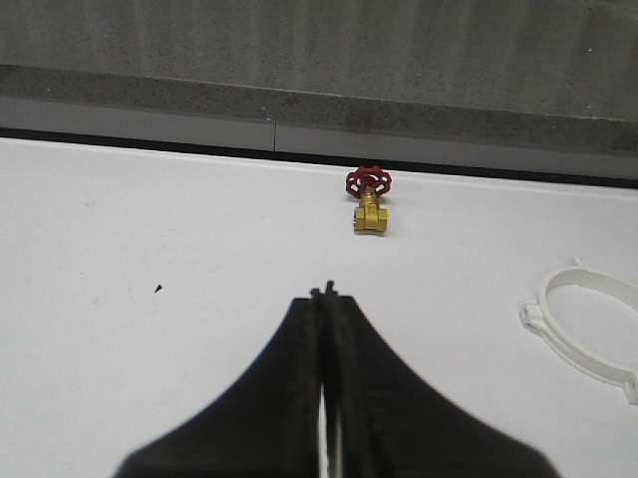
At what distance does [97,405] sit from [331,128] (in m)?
0.39

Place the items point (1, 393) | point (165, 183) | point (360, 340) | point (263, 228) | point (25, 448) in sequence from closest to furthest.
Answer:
point (360, 340), point (25, 448), point (1, 393), point (263, 228), point (165, 183)

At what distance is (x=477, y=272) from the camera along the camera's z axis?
490mm

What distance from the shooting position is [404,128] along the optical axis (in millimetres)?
591

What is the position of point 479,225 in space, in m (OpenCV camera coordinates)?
(0.180, 0.010, 0.550)

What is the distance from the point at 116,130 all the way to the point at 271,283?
30.7 centimetres

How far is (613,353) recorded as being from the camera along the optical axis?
42.0 centimetres

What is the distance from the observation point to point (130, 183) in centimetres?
55.8

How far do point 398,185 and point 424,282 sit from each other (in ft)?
0.53

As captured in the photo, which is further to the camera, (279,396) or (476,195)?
(476,195)

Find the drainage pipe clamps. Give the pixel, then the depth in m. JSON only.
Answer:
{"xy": [590, 324], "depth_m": 0.444}

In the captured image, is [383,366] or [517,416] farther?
[517,416]

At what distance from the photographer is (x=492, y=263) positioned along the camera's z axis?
1.644 ft

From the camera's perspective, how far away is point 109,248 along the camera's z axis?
47.3 centimetres

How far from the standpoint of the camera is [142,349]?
0.39 metres

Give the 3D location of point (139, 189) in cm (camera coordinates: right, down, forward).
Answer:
(-20.2, -3.0, 55.0)

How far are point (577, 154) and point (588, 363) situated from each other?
30.4cm

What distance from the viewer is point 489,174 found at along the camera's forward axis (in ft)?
2.07
